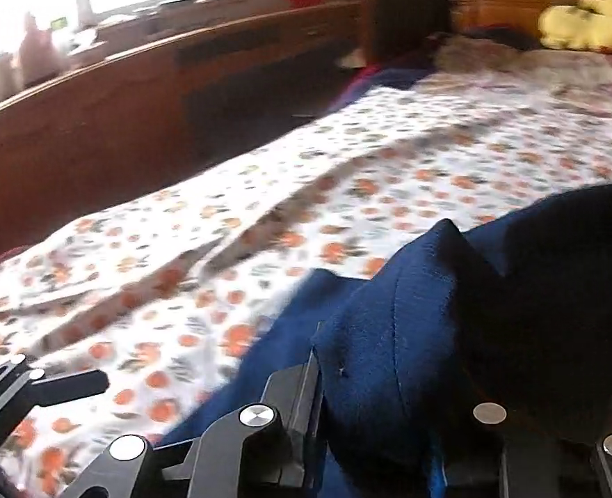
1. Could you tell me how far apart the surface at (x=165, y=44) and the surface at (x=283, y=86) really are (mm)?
My estimate is 562 mm.
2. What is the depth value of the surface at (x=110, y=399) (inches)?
Somewhere near 14.1 in.
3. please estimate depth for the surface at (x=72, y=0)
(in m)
Its depth is about 1.308 m.
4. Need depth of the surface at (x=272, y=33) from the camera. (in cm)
It's about 151.8 cm away.
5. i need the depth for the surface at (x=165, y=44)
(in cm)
Its depth is about 118.7 cm.
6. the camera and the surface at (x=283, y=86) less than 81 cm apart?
nope
